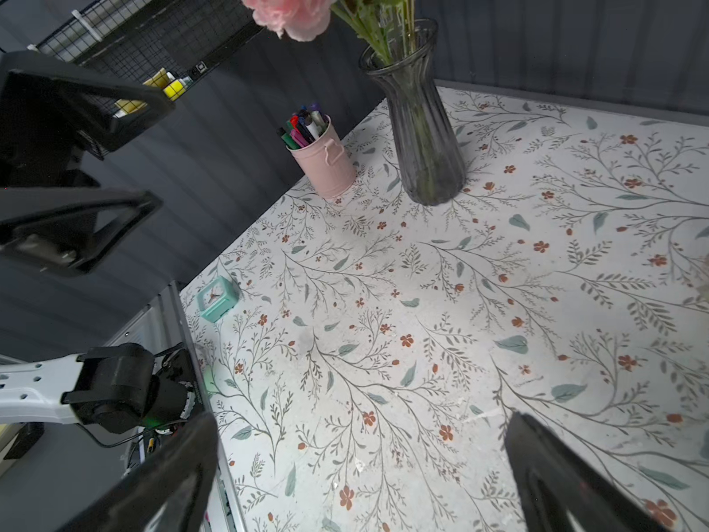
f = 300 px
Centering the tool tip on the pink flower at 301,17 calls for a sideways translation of 46 millimetres left.
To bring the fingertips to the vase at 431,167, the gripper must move 90 millimetres right, 8 millimetres up and 381 millimetres forward.
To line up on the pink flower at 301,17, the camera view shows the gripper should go up.
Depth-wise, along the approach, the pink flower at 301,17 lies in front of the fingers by 185 millimetres.
